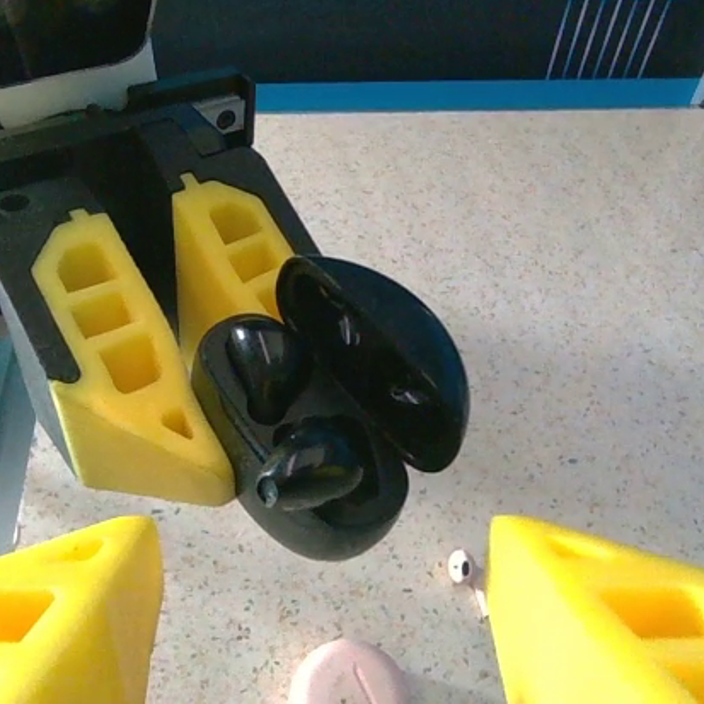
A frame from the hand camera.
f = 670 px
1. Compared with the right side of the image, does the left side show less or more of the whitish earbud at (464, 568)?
Less
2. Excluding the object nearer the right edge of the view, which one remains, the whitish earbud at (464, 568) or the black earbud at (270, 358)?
The black earbud
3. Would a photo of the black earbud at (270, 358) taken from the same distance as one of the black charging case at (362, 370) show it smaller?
Yes
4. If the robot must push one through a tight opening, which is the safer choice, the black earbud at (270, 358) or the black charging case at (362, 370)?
The black earbud
